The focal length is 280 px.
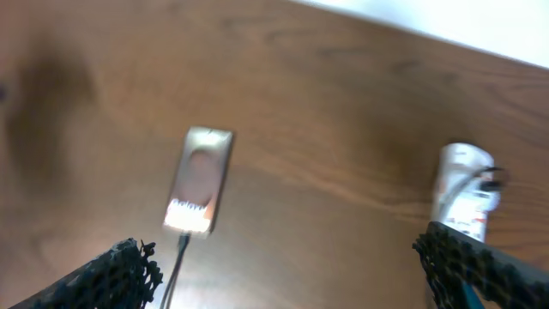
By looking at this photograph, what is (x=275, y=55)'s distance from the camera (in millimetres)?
505

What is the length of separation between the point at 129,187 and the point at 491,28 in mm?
656

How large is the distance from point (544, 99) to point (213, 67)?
0.59 meters

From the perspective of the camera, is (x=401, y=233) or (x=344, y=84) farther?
(x=344, y=84)

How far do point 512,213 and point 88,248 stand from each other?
661 mm

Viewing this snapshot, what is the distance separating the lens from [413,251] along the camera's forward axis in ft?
1.37

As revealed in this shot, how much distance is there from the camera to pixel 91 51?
0.51 m

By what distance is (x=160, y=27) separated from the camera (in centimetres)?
52.0

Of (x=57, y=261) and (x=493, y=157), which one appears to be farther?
(x=493, y=157)

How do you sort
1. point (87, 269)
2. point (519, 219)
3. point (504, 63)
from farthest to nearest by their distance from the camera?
point (504, 63) > point (519, 219) > point (87, 269)

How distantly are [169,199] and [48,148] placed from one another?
0.744 feet

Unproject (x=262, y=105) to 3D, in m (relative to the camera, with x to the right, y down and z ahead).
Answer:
(-0.017, -0.083, 0.480)

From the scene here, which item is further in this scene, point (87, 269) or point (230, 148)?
point (230, 148)

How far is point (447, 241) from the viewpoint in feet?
0.27

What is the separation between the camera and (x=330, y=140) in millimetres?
463

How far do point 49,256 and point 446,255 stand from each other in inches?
20.84

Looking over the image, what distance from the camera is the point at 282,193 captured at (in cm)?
44.1

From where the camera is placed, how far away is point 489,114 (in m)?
0.48

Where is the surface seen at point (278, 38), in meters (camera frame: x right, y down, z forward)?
(0.012, -0.213, 0.514)

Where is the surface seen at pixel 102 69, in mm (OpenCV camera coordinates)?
(-306, -152, 498)

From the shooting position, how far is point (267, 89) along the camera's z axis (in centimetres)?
48.7

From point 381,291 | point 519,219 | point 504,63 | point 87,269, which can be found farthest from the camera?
point 504,63

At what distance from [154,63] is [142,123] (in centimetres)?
11.4
